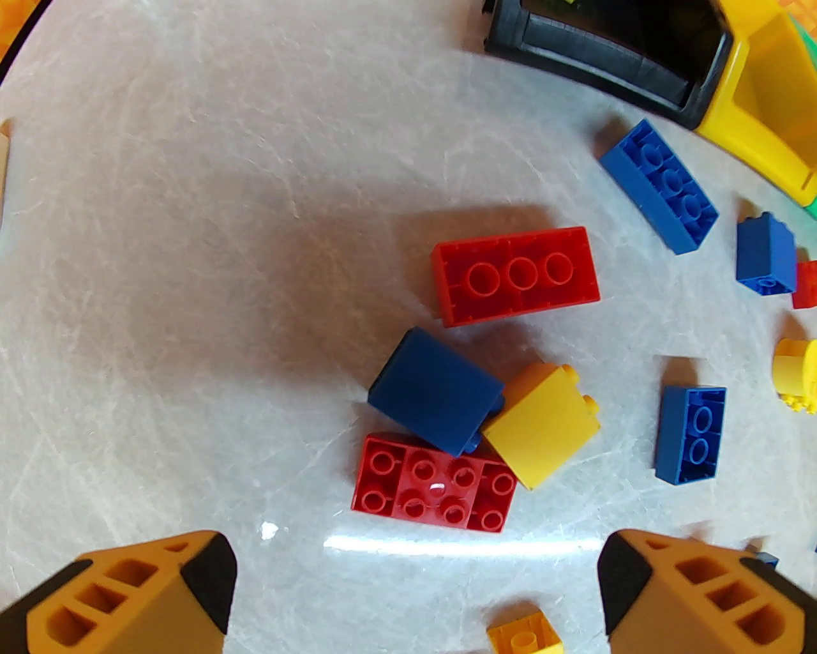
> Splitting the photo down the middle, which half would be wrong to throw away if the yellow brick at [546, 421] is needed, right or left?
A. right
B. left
A. right
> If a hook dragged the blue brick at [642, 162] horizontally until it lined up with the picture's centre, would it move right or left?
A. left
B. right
A. left
